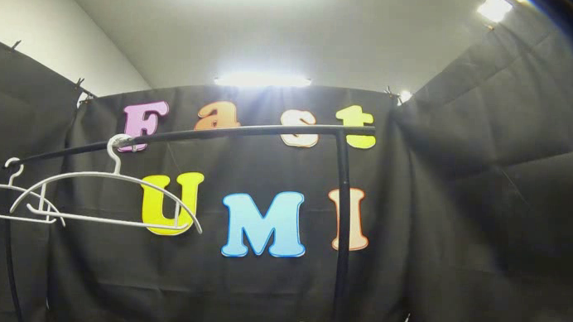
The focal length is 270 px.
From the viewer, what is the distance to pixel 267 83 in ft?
4.573

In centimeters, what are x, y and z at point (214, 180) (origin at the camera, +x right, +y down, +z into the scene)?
(-30.0, 8.7, 108.3)

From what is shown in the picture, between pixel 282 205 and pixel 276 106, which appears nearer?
pixel 282 205

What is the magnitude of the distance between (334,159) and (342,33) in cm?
147.6

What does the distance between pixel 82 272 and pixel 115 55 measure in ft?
7.254

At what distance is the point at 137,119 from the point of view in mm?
1153

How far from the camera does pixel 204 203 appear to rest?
1.028 metres

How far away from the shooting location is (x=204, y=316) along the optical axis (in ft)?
2.670

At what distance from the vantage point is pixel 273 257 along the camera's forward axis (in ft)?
3.176

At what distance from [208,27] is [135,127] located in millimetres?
1424

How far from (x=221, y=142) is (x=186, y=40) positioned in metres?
1.623

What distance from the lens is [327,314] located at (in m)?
0.891

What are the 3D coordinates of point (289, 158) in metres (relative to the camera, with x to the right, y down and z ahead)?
(0.014, -0.013, 1.176)

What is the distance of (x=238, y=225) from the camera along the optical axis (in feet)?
3.301

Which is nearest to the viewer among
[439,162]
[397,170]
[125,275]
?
[125,275]

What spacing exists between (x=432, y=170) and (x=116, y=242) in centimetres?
139.4

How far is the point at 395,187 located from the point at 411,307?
605 millimetres

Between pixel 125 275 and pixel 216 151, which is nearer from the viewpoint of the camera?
pixel 125 275

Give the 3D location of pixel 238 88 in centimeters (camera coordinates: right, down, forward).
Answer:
(-23.0, -44.6, 134.5)

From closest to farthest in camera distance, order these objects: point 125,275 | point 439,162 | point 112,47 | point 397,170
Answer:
1. point 125,275
2. point 439,162
3. point 397,170
4. point 112,47

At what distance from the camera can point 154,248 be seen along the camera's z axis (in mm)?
894

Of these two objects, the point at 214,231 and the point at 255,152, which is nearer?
the point at 214,231

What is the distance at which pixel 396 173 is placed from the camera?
1.189 m
